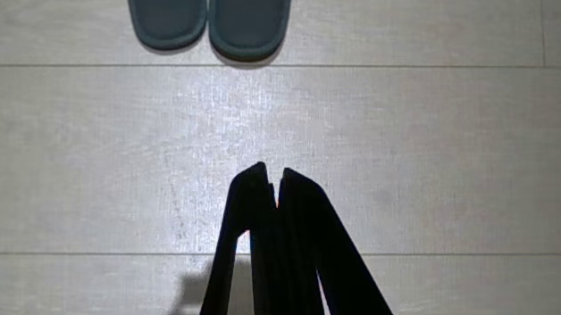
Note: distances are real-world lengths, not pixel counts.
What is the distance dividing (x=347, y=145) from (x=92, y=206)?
0.273 meters

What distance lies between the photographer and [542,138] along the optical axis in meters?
0.633

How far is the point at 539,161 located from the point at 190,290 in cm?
38.8

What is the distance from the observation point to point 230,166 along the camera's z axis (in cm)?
59.8

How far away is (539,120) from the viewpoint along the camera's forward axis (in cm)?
63.6

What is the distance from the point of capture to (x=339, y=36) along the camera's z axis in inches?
24.86

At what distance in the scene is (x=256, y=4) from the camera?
0.612 m

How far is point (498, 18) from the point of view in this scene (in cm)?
65.0

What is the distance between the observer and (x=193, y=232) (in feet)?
1.918

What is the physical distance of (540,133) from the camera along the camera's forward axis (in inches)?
24.95

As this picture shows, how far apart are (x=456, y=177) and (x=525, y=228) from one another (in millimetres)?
89

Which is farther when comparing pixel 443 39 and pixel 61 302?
pixel 443 39

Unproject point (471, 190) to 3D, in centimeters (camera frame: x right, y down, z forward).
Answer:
(19.6, 3.6, 61.8)

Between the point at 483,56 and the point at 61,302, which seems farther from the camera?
the point at 483,56

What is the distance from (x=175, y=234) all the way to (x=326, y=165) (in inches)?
6.77

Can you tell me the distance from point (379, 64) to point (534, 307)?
0.299 meters

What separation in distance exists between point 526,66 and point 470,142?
103mm

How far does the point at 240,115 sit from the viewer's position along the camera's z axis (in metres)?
0.609

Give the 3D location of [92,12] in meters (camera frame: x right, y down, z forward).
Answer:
(-0.201, -0.154, 0.611)

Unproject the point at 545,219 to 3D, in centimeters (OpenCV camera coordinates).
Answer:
(27.3, 6.6, 61.9)
